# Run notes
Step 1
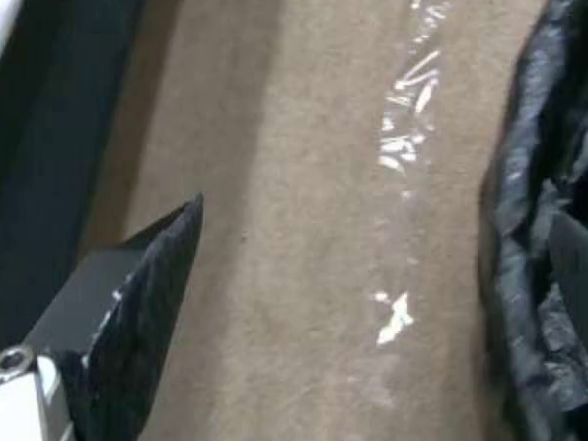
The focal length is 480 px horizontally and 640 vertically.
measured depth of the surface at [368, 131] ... 19.3 inches
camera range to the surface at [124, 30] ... 12.4 inches
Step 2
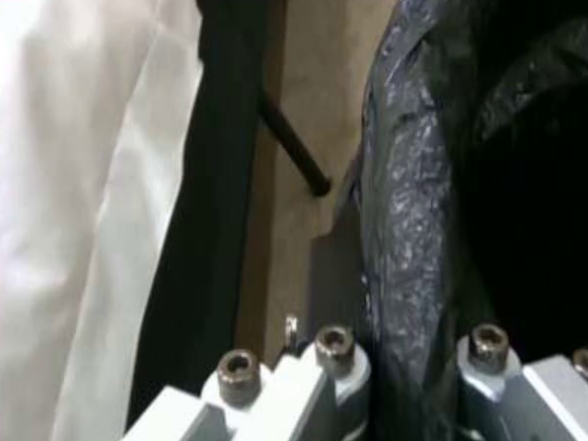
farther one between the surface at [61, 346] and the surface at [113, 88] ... the surface at [113, 88]
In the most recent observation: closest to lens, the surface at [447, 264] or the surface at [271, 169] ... the surface at [447, 264]
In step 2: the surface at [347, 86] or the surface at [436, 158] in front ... the surface at [436, 158]
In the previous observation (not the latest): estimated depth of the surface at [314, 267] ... 18.3 inches
